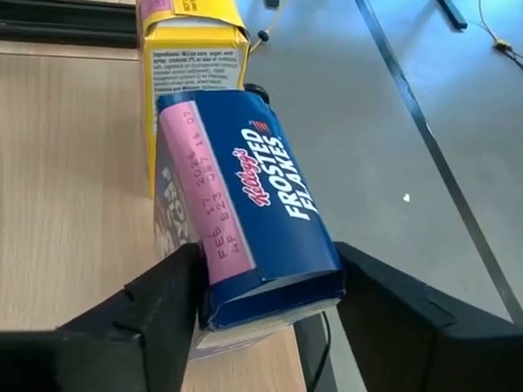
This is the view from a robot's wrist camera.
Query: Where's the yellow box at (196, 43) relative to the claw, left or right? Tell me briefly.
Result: Left, judging by the image.
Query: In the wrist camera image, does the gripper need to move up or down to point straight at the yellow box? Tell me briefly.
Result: Up, as the camera sees it.
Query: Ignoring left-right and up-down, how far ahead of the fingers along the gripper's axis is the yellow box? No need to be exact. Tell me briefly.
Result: Around 47 mm to go.
